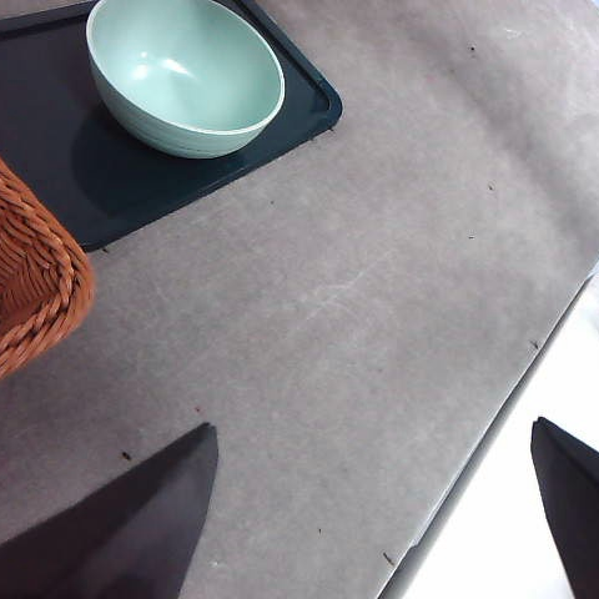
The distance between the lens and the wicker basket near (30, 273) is 26.7 centimeters.
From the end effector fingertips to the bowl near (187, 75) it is 37.6 centimeters.
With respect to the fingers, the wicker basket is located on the left.
